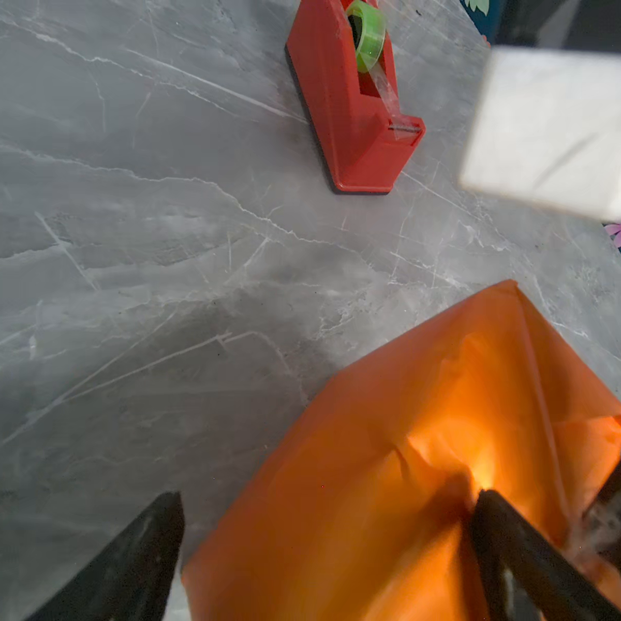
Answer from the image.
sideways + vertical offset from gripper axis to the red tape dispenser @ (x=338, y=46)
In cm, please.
right by 0.3 and up by 13.3
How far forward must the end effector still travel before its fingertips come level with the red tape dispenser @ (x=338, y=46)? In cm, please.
23.3
